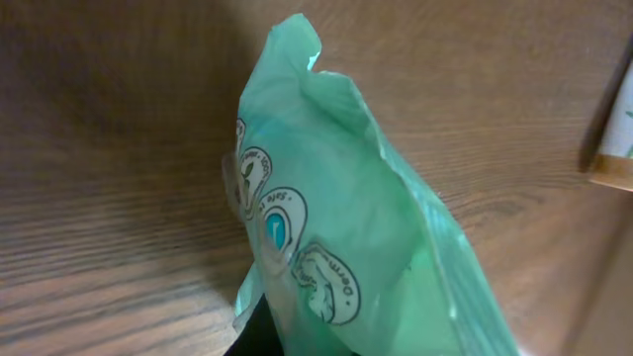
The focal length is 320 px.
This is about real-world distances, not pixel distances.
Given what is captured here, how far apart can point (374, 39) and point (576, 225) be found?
36.3 cm

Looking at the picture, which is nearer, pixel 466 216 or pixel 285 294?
pixel 285 294

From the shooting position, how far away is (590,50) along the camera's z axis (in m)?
0.23

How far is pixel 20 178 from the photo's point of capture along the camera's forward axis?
78mm

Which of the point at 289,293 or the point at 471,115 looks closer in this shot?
the point at 289,293

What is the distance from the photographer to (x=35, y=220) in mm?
82

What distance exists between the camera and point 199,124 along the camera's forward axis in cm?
9.7

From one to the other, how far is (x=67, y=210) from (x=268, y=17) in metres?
0.08

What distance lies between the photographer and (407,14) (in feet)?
0.42

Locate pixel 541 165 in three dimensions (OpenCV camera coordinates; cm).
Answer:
(17.6, -0.9, 24.6)

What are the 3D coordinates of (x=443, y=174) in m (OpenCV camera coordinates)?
(0.071, -0.001, 0.176)

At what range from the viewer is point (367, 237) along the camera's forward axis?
0.06 metres

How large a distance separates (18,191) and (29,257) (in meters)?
0.02

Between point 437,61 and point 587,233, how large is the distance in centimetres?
38.0

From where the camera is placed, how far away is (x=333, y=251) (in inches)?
2.39

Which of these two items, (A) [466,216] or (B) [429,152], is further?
(A) [466,216]

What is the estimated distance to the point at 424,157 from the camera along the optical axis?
0.16m

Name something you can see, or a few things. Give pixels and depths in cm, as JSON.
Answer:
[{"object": "green packet", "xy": [345, 227], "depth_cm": 6.2}]
